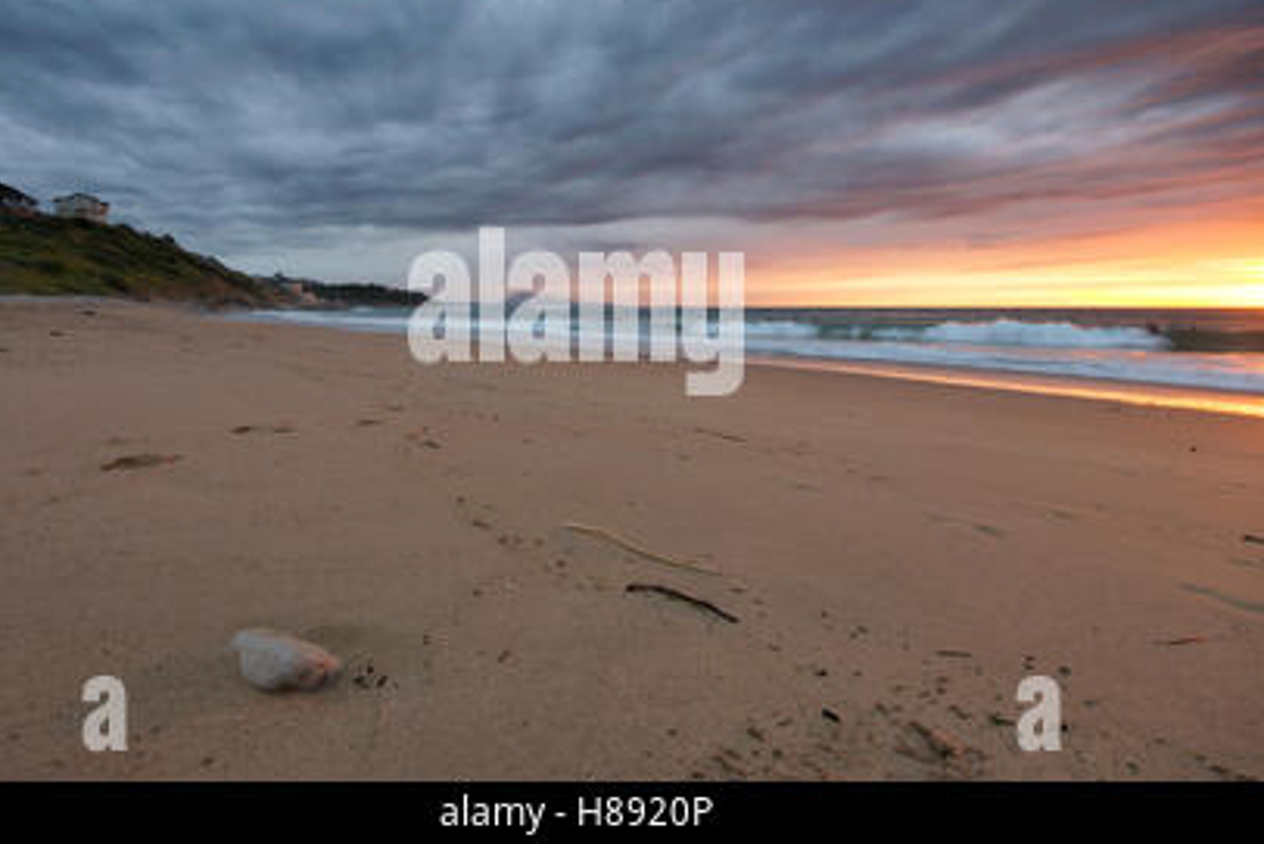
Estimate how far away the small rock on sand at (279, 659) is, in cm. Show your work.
Endpoints: (231, 641), (341, 668)
True size: about 33.3 cm
Size in pixels = sqrt((341 - 231)^2 + (668 - 641)^2) = 113 px
Focal length: about 570 px
Depth = focal length * true size / size in pixels = 570 * 33.3 / 113 = 168.0 cm
